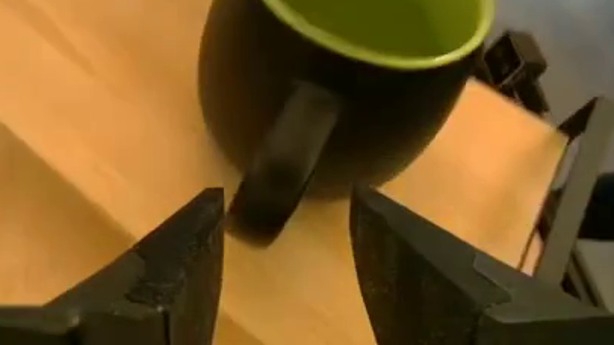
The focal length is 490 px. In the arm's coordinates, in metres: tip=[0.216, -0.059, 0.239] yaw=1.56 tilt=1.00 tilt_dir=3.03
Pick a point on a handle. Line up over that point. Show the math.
Handle: at (277, 176)
Where the gripper would land: (223, 327)
Offset right in the image ≈ 0.005 m
Offset up in the image ≈ 0.022 m
Image right, in the arm's axes = (cos(yaw), sin(yaw)) = (cos(1.56), sin(1.56)) = (0.011, 1.000)
Image up, in the arm's axes = (-sin(yaw), cos(yaw)) = (-1.000, 0.011)
Move = offset right × image right + offset up × image up = 0.005 × (0.011, 1.000) + 0.022 × (-1.000, 0.011) = (-0.022, 0.005) m
New position = tip + move = (0.216, -0.059) + (-0.022, 0.005) = (0.194, -0.054) m
Length of the move = √((-0.022)² + 0.005²) = 0.023 m
Lined up to begin with (within 0.02 m)? 0.023 ≥ 0.02, so no
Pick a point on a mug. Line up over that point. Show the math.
Mug: at (359, 82)
Where the gripper would land: (223, 327)
Offset right in the image ≈ 0.028 m
Offset up in the image ≈ 0.049 m
Image right, in the arm's axes = (cos(yaw), sin(yaw)) = (cos(1.56), sin(1.56)) = (0.011, 1.000)
Image up, in the arm's axes = (-sin(yaw), cos(yaw)) = (-1.000, 0.011)
Move = offset right × image right + offset up × image up = 0.028 × (0.011, 1.000) + 0.049 × (-1.000, 0.011) = (-0.049, 0.029) m
New position = tip + move = (0.216, -0.059) + (-0.049, 0.029) = (0.167, -0.030) m
Length of the move = √((-0.049)² + 0.029²) = 0.057 m
Lined up to begin with (within 0.02 m)? 0.057 ≥ 0.02, so no
